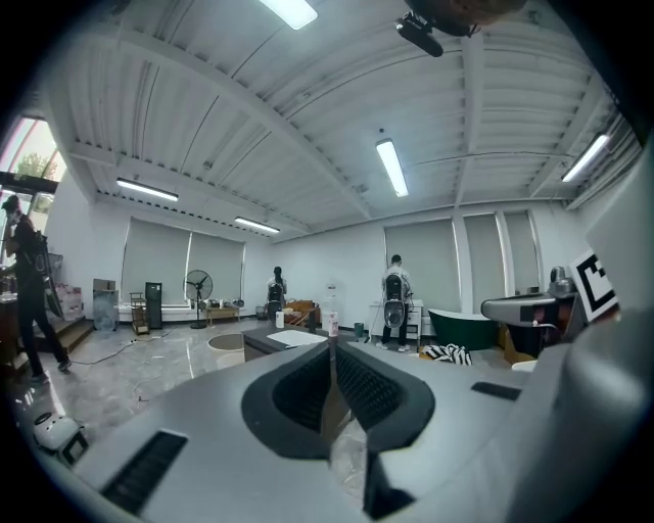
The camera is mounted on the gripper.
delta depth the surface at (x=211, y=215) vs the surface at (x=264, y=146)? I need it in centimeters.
172
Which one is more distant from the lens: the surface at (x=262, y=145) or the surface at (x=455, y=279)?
surface at (x=455, y=279)
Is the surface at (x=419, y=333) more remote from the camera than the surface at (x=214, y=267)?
no
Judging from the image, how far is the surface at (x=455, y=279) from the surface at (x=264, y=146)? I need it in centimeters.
393
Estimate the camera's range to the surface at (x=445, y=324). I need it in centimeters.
202
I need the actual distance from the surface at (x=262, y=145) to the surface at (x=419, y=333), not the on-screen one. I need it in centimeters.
369
